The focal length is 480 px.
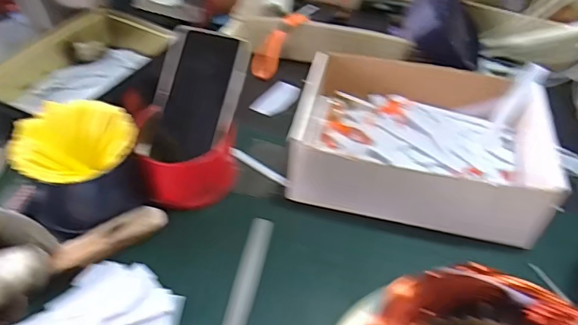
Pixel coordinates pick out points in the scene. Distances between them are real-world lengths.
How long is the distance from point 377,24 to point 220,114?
14.23 inches

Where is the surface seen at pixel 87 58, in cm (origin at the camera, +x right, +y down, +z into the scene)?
(-27.5, -14.1, 64.6)

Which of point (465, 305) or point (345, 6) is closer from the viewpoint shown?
point (465, 305)

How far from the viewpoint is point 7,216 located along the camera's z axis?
276 mm

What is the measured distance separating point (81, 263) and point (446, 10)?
511 millimetres

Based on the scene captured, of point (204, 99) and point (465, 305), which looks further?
point (204, 99)

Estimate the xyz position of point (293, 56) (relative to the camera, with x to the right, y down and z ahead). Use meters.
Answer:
(0.005, -0.149, 0.692)

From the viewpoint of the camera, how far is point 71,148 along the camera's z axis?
447mm

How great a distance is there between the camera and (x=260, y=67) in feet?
2.227

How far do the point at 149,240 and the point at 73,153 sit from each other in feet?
0.360

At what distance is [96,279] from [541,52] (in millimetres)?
617

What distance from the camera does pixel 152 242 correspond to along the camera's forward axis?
458 mm

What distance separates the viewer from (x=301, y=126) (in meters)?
0.473

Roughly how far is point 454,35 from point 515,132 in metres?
0.149

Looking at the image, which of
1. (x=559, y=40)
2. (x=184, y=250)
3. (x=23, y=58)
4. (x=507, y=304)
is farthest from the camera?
(x=559, y=40)

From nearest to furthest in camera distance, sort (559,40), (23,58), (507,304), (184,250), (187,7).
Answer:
1. (507,304)
2. (184,250)
3. (23,58)
4. (559,40)
5. (187,7)

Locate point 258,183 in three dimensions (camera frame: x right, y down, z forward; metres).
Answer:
(-0.035, 0.024, 0.530)

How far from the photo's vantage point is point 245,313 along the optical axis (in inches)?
16.27

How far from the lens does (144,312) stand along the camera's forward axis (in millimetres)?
403

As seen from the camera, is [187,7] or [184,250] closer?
[184,250]

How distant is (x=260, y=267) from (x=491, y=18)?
0.494m

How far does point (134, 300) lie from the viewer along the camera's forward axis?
1.339ft

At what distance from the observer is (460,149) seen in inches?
21.08
